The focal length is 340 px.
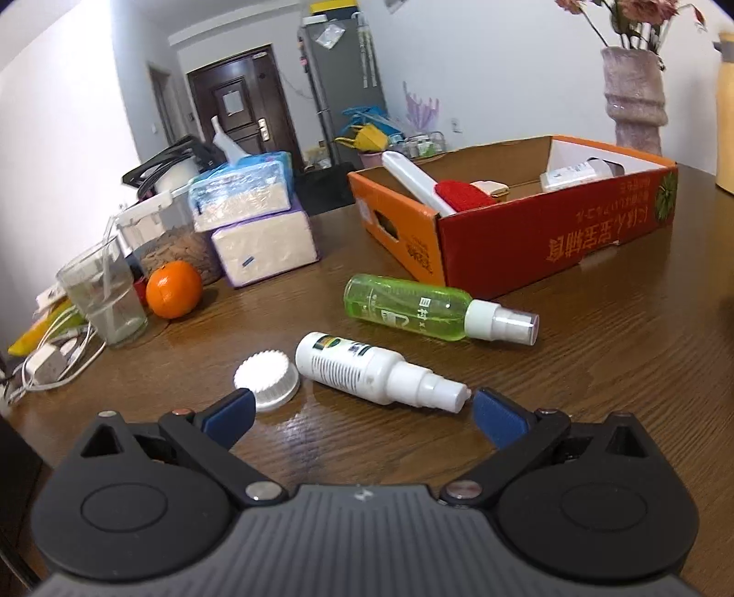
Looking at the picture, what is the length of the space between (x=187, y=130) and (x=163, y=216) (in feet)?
12.78

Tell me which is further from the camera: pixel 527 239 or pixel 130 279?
pixel 130 279

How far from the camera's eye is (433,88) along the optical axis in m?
1.74

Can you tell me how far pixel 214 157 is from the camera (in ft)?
1.20

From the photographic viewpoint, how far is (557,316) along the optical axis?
205 millimetres

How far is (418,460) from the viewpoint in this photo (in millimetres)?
147

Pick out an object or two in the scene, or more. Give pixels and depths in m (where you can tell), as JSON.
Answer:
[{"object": "white round cap", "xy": [269, 379], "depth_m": 0.195}, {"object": "red-orange cardboard box", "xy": [551, 239], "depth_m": 0.224}, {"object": "glass", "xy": [103, 299]}, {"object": "green spray bottle", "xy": [429, 308], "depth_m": 0.203}, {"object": "box stand tissue packs", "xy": [257, 221], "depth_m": 0.323}, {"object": "white spray bottle", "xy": [376, 373], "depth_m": 0.165}]

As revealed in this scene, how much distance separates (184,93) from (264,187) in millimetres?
4483

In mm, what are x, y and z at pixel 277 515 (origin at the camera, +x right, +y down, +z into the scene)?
(-15, 37, 51)

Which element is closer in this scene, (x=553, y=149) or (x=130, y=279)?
(x=130, y=279)

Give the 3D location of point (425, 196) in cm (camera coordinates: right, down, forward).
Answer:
(5.5, -10.3, 30.8)

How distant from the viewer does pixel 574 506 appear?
47mm

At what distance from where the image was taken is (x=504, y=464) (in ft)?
0.22

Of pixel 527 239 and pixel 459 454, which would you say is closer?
pixel 459 454

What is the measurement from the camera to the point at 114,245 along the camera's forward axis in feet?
0.97

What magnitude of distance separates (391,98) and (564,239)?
278.0 cm

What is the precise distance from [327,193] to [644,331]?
157.7cm

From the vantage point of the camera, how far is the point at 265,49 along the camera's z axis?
3.39 metres
